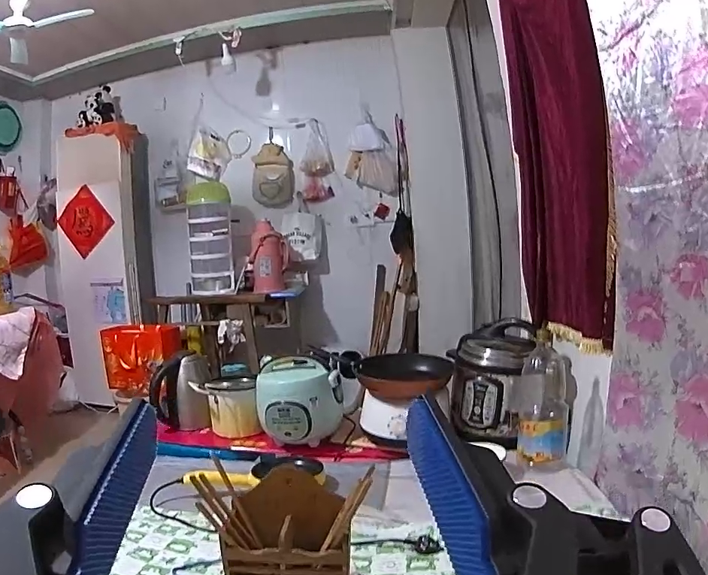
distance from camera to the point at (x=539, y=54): 1.058 metres.
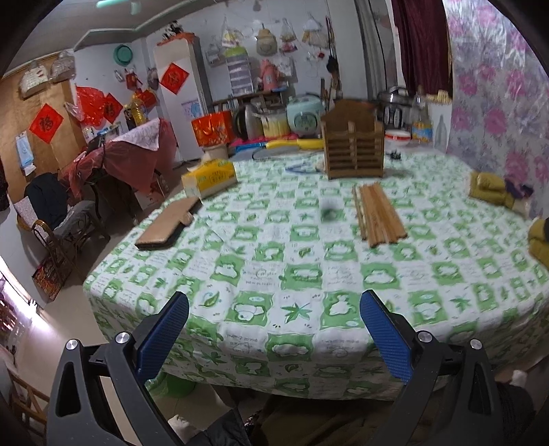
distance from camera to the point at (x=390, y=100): 0.813 metres.
